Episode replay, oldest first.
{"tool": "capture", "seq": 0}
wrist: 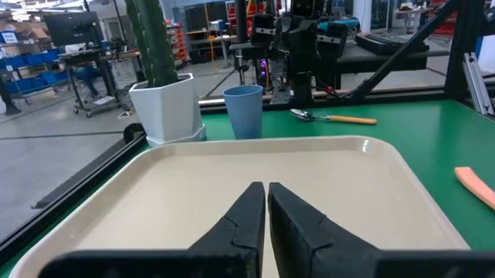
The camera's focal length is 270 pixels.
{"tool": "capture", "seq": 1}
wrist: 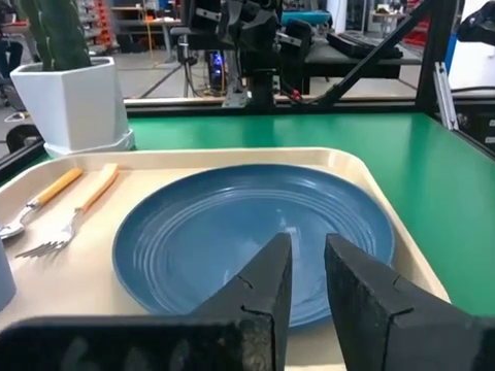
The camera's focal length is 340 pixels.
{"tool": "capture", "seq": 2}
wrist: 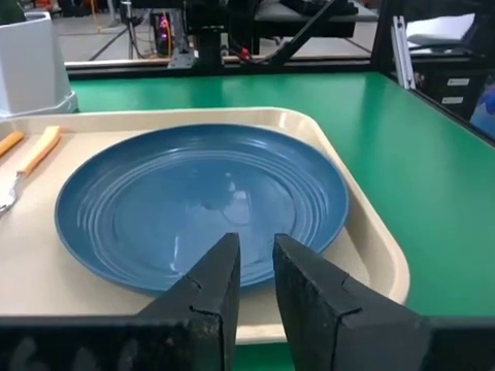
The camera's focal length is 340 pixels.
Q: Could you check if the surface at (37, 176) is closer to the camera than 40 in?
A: Yes
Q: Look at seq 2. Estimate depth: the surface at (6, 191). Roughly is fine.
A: 16 in
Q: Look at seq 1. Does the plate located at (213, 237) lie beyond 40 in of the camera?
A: No
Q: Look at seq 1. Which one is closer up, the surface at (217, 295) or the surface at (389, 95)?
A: The surface at (217, 295)
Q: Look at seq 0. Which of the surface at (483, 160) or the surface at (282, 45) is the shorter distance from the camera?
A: The surface at (483, 160)
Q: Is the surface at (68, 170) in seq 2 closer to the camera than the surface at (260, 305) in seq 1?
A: No
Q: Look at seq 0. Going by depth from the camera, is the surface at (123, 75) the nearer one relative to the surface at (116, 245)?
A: No
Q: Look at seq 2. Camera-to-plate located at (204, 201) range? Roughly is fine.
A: 15 in
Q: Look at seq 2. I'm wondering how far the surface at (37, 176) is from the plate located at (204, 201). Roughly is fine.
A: 10 in
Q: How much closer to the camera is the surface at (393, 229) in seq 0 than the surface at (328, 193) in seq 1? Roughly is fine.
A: 3 in
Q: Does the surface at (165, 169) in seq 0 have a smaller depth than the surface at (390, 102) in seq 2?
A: Yes
